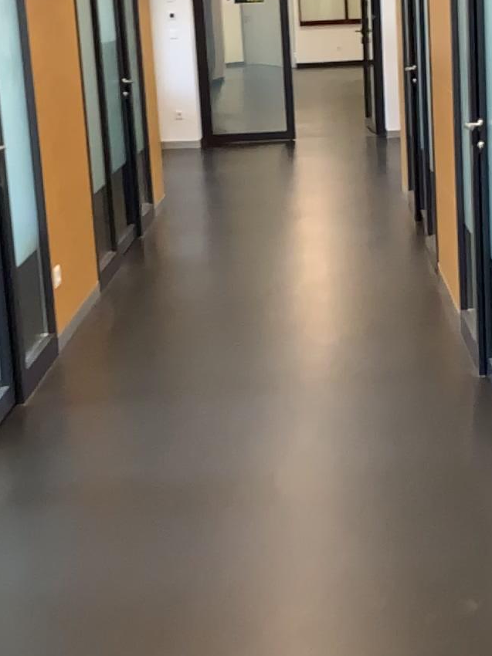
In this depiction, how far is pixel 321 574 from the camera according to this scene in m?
3.38

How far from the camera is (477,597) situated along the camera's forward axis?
318cm

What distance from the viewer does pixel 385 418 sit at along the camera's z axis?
447 centimetres

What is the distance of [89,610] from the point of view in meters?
3.31

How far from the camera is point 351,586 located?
330 centimetres

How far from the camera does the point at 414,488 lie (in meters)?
3.87

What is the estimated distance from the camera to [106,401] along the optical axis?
4886 mm

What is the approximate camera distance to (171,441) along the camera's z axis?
4426 mm
